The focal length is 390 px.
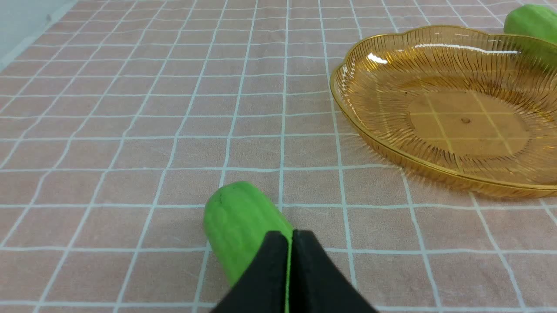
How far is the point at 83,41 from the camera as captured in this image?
1.665ft

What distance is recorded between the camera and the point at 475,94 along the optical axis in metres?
0.392

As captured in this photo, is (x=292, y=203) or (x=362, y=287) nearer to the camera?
(x=362, y=287)

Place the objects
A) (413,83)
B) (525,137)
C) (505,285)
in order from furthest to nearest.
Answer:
(413,83) → (525,137) → (505,285)

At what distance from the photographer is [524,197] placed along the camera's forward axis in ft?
0.931

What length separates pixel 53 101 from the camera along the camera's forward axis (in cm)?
40.4

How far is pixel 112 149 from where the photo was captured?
1.132 ft

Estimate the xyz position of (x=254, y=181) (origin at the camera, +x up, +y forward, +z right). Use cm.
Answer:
(-1.6, 31.1, -2.0)

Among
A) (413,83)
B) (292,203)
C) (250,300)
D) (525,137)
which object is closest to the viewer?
(250,300)

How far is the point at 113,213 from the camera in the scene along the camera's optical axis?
0.954ft

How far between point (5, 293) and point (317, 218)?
0.205 meters

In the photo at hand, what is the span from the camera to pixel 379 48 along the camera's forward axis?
1.334ft

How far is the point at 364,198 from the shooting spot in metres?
0.295

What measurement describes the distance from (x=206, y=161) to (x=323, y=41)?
253 mm

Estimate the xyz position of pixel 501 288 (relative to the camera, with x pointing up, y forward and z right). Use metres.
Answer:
(-0.077, 0.239, 0.134)

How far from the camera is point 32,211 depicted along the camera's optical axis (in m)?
0.293

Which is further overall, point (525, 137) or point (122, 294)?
point (525, 137)

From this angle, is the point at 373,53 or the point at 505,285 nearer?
the point at 505,285

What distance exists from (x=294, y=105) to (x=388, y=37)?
125 millimetres

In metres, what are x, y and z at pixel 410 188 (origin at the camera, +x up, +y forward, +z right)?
(-0.021, 0.299, 0.099)

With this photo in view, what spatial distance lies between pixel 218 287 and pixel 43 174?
186 mm

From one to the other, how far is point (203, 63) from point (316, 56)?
0.133 metres

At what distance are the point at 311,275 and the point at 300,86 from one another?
34.5 cm
